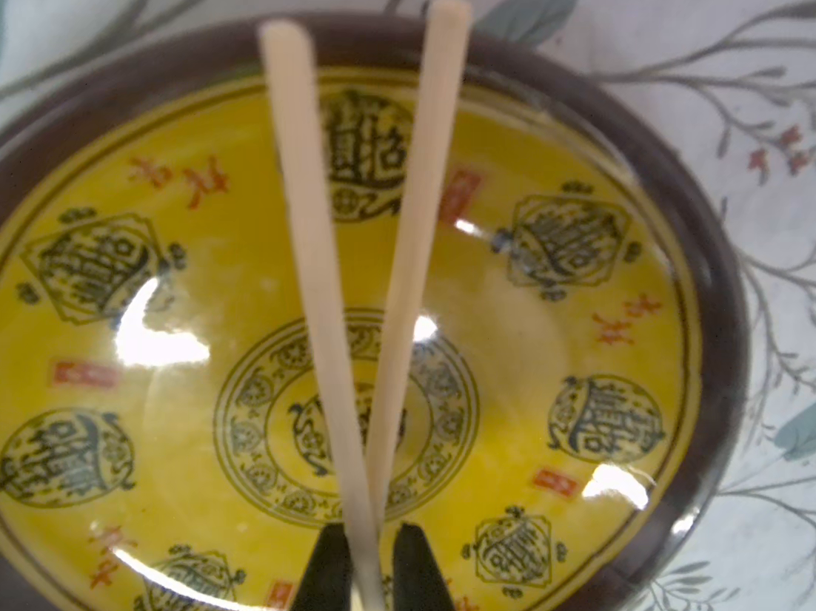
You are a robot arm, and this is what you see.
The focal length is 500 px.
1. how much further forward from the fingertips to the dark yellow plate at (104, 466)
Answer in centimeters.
1.0 centimeters
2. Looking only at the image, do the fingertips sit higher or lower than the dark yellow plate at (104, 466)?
lower
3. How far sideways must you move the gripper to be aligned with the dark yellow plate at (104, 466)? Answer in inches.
left: 2.2 inches
